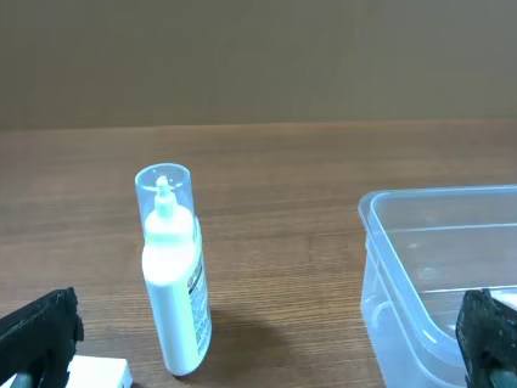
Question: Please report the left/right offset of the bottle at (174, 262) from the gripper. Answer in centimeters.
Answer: Left 5.0 cm

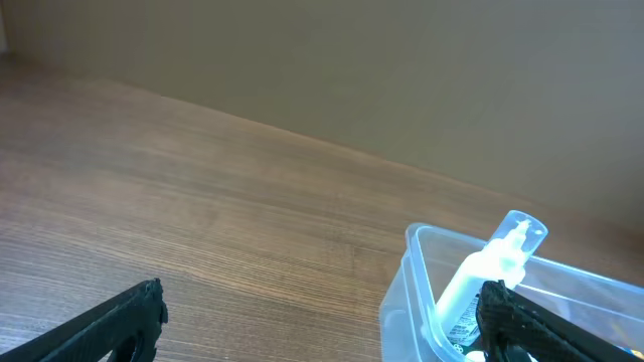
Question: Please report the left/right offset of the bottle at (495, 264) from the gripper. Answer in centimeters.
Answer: Right 10.9 cm

